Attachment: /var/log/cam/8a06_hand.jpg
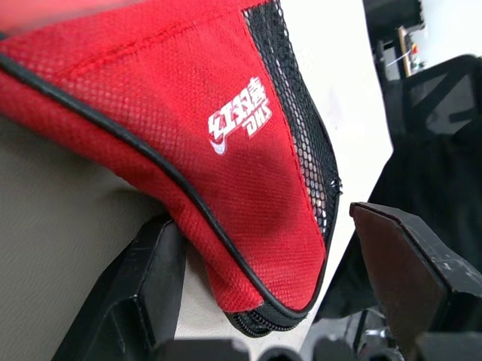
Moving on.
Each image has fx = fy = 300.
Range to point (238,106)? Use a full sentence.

The range from the camera to point (238,106) is 105 mm.

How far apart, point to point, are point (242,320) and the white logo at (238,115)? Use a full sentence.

The direct distance between point (242,320) and the white logo at (238,115) works out to 72 mm.

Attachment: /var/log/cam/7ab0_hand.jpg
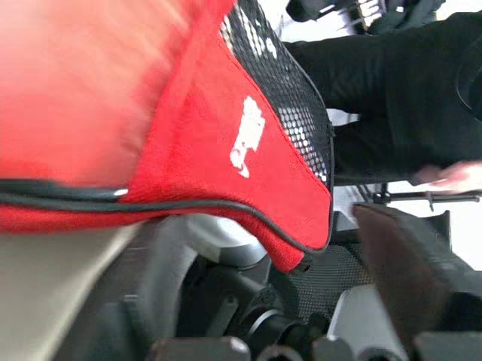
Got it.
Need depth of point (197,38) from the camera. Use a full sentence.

The camera sees point (197,38) at a depth of 127 mm.

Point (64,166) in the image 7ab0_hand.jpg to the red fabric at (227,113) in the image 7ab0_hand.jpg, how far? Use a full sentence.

The real-world distance between point (64,166) in the image 7ab0_hand.jpg and the red fabric at (227,113) in the image 7ab0_hand.jpg is approximately 70 mm.

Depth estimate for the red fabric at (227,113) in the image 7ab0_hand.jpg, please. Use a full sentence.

Judging by eye, the red fabric at (227,113) in the image 7ab0_hand.jpg is 134 mm from the camera.

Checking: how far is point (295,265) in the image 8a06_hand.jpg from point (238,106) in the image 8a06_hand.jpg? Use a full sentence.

The 3D distance between point (295,265) in the image 8a06_hand.jpg and point (238,106) in the image 8a06_hand.jpg comes to 67 mm.

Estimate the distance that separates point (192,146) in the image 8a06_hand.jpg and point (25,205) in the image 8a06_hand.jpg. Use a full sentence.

From point (192,146) in the image 8a06_hand.jpg to point (25,205) in the image 8a06_hand.jpg it is 42 mm.

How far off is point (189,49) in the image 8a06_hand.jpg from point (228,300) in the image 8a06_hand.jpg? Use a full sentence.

The segment joining point (228,300) in the image 8a06_hand.jpg and point (189,49) in the image 8a06_hand.jpg has a length of 78 mm.

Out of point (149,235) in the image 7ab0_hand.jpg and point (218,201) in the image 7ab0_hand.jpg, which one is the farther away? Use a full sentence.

Comparing point (218,201) in the image 7ab0_hand.jpg and point (149,235) in the image 7ab0_hand.jpg, the more distant object is point (218,201) in the image 7ab0_hand.jpg.

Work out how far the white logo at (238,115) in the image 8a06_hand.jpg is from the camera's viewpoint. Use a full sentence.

The white logo at (238,115) in the image 8a06_hand.jpg lies at roughly 105 mm from the camera.

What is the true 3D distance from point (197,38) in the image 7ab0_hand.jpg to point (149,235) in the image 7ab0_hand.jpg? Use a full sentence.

The estimated distance from point (149,235) in the image 7ab0_hand.jpg to point (197,38) in the image 7ab0_hand.jpg is 88 mm.

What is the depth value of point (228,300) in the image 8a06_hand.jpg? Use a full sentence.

From where the picture was taken, point (228,300) in the image 8a06_hand.jpg is about 93 mm away.

